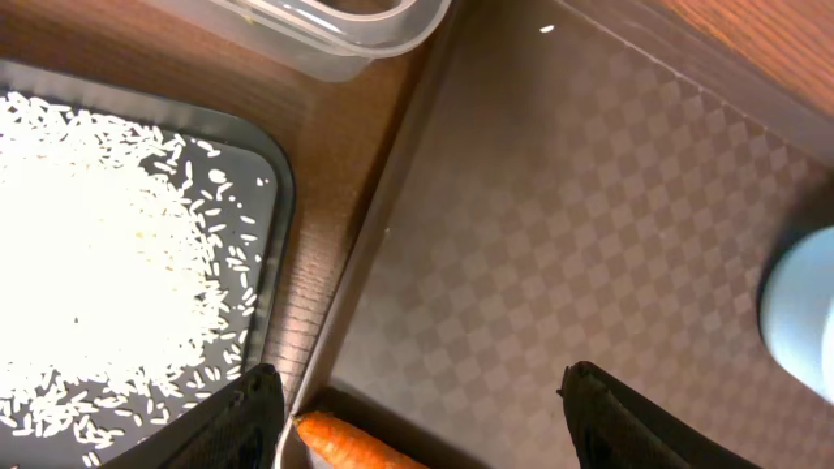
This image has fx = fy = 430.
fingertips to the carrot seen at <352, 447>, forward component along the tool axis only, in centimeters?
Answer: 5.6 centimeters.
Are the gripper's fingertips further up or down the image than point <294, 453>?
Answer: Up.
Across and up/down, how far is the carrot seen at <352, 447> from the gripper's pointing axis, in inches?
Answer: Left 1.2 inches; down 3.7 inches.
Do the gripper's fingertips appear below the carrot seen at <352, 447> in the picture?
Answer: No.
